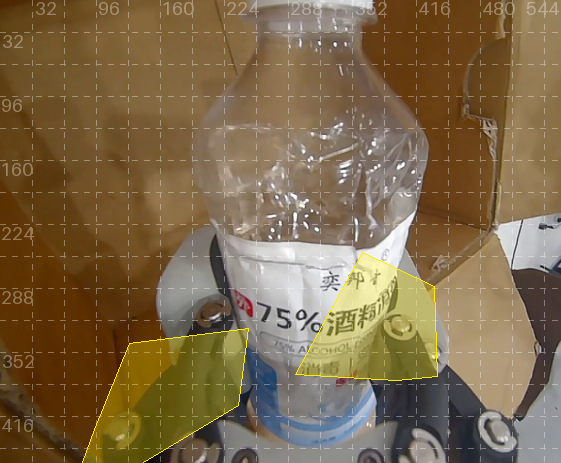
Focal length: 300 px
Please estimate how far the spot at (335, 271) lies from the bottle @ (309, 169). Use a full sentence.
The direct distance between the spot at (335, 271) and the bottle @ (309, 169) works out to 0.025 meters.
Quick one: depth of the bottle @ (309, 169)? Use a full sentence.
The z-distance from the camera to the bottle @ (309, 169) is 0.067 meters.
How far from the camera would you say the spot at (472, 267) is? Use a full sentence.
In camera coordinates, the spot at (472, 267) has a depth of 0.211 meters.
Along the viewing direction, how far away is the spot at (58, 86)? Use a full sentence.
Relative to the camera, the spot at (58, 86) sits at a depth of 0.200 meters.
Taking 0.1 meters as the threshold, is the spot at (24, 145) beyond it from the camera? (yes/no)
yes
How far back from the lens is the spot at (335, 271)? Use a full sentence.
Relative to the camera, the spot at (335, 271) sits at a depth of 0.073 meters.
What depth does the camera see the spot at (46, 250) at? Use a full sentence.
In camera coordinates, the spot at (46, 250) has a depth of 0.207 meters.
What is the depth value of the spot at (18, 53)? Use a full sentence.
The spot at (18, 53) sits 0.185 meters from the camera.
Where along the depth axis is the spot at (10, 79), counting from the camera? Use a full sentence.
By my estimate, the spot at (10, 79) is 0.187 meters from the camera.
